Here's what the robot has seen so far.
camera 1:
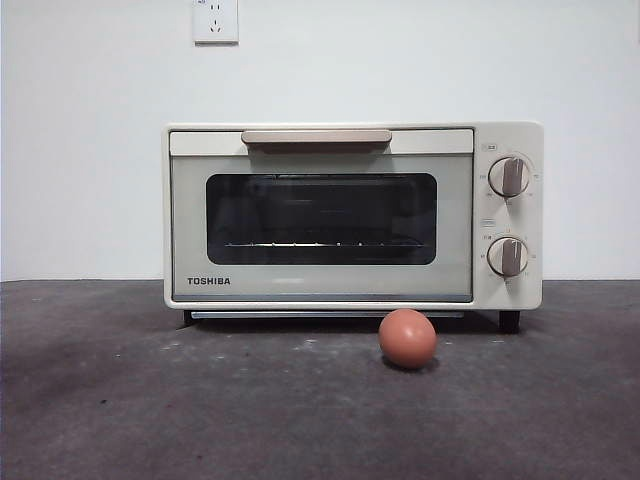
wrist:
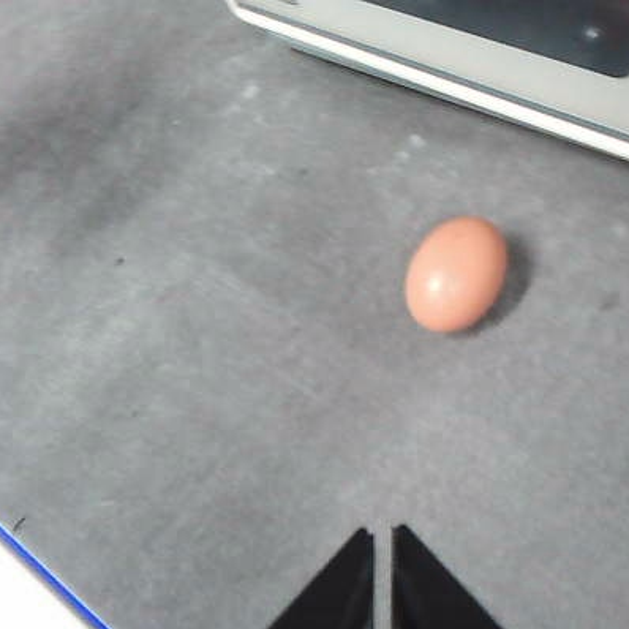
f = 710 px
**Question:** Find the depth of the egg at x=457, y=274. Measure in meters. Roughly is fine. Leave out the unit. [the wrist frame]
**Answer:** 0.32

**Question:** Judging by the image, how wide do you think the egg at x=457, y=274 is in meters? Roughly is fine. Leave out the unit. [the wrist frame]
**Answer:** 0.05

